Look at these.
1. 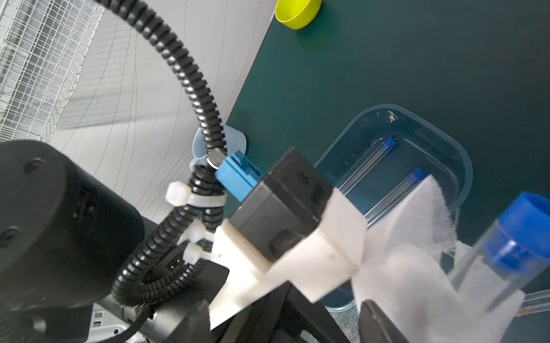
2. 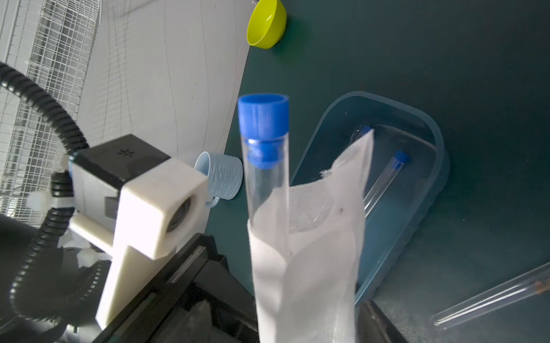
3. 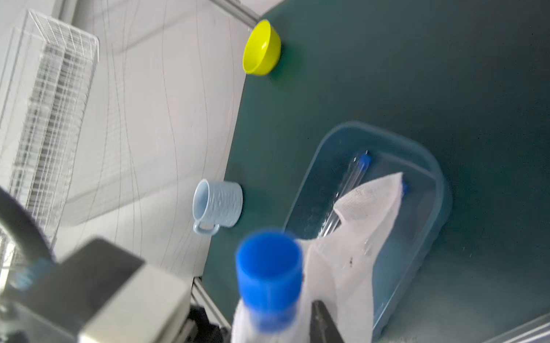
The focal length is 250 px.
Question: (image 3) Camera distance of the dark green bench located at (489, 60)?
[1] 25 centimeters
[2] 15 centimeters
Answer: 1

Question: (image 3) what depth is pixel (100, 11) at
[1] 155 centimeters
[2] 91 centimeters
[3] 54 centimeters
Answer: 3

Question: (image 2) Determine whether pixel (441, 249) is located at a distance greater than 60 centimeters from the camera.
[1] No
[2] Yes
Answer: 1

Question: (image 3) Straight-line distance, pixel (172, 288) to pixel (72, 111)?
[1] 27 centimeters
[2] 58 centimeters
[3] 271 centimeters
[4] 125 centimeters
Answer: 2

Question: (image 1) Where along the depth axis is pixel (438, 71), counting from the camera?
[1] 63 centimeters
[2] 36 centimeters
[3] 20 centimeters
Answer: 2

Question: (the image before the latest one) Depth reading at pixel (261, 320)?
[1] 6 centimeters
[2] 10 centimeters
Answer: 2

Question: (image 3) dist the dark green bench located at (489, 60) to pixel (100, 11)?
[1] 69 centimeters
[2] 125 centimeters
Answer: 1

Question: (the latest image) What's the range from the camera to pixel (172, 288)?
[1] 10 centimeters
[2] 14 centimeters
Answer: 1

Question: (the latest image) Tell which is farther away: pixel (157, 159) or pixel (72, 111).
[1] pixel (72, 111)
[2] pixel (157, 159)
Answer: 2

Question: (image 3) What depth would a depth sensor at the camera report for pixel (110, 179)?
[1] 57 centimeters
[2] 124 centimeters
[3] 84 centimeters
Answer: 1

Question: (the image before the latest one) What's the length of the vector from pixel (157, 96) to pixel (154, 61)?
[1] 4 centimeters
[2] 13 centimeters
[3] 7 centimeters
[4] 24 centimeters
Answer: 3

